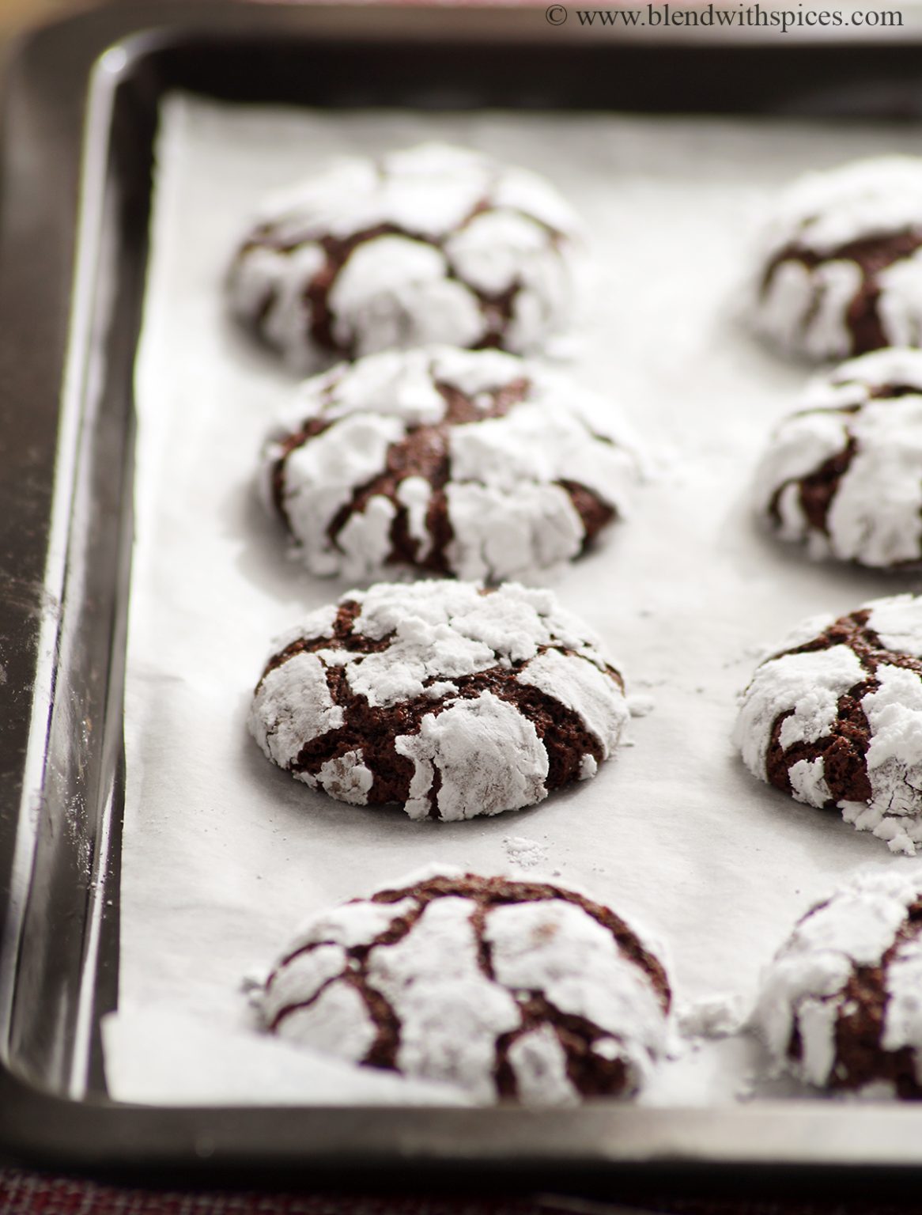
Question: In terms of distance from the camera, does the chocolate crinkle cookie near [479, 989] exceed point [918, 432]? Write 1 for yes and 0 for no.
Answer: 0

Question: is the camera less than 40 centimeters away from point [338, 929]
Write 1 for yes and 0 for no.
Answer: 1

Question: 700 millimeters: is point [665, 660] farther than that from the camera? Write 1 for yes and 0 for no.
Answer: 0

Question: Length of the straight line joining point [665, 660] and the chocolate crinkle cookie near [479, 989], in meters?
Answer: 0.095 meters

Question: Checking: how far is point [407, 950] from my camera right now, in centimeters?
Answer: 28.8 centimeters

